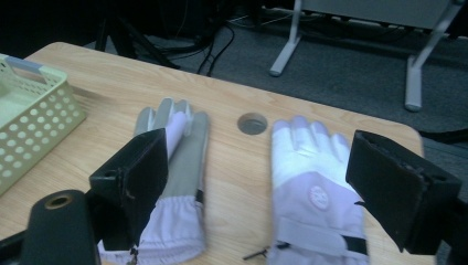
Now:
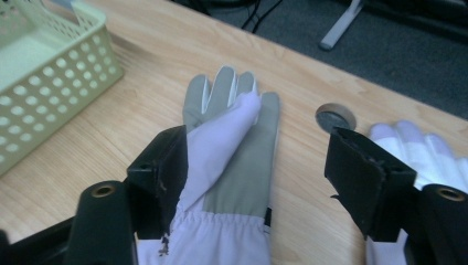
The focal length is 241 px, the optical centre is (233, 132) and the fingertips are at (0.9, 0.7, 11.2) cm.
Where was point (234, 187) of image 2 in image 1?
[172, 180]
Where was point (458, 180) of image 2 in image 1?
[328, 148]
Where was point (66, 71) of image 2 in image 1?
[38, 118]
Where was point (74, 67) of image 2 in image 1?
[44, 115]
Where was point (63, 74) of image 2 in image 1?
[36, 120]
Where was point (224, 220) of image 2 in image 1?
[165, 201]
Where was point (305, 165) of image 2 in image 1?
[229, 158]
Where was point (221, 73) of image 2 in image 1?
[162, 103]
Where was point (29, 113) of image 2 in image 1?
[9, 153]
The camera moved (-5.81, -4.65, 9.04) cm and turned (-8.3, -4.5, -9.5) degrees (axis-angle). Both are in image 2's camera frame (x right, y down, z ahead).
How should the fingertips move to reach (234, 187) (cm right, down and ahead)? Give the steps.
Match in image 1: (172, 180)
Lens distortion: small
Without the rotation = (172, 180) rotated by (8.3, 4.5, 9.5) degrees = (189, 135)
Disparity in y = 135 − 187 = -52 px
Pixels from centre = 135 − 132 = 3 px
Depth = (focal length × move down − pixels from centre × move ahead) / disparity = (241 × (-4.65) − 3 × 9.04) / (-52) = (-1120.65 − 27.12) / (-52) = -1147.77 / (-52) = 22.1 cm
Right of the camera = (x − centre x) × depth / focal length = (234 − 233) × 22.1 / 241 = 0.1 cm
Down from the camera = (y − centre y) × depth / focal length = (187 − 132) × 22.1 / 241 = 5.0 cm
Offset = (right, down, depth) − fingertips = (0.1, 5.0, 22.1) − (0.9, 0.7, 11.2) = (-0.8, 4.3, 10.9) cm
Is that point where the fingertips would close? no
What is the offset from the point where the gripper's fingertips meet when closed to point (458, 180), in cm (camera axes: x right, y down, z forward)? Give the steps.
Match in image 1: (328, 148)
Lens distortion: small
Without the rotation = (328, 148) rotated by (8.3, 4.5, 9.5) degrees = (349, 131)
Disparity in x = 349 − 458 = -109 px
Pixels from centre = 349 − 233 = 116 px
Depth = (focal length × move right − pixels from centre × move ahead) / disparity = (241 × (-5.81) − 116 × 9.04) / (-109) = (-1400.21 − 1048.64) / (-109) = -2448.85 / (-109) = 22.5 cm
Right of the camera ≈ 21.2 cm
Down from the camera ≈ 4.6 cm
Offset = (right, down, depth) − fingertips = (21.2, 4.6, 22.5) − (0.9, 0.7, 11.2) = (20.3, 3.9, 11.3) cm
Is that point where the fingertips would close? no
